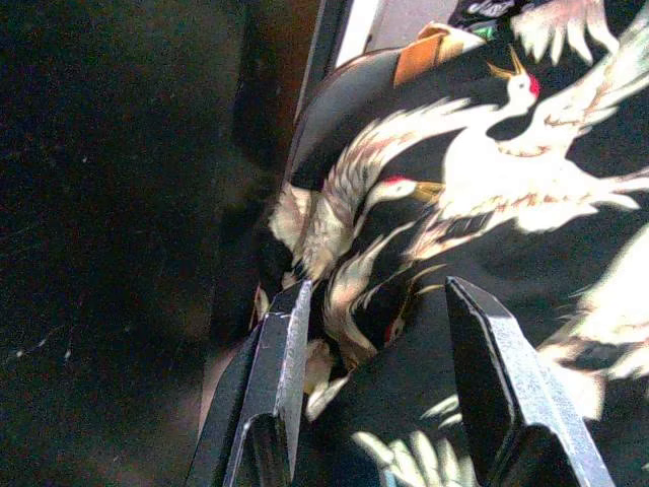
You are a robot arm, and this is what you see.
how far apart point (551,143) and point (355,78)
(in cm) 26 cm
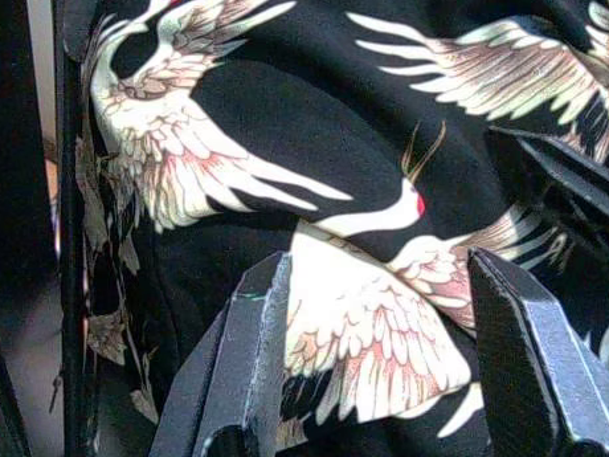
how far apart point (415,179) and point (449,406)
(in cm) 8 cm
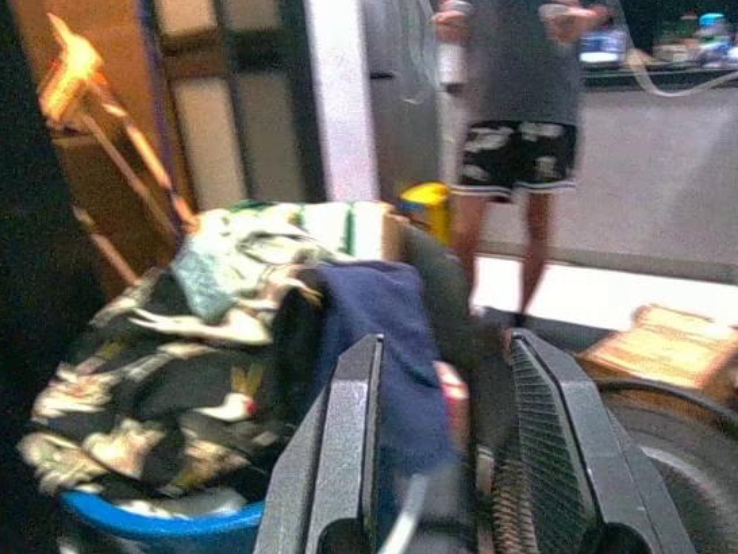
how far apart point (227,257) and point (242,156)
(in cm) 59 cm
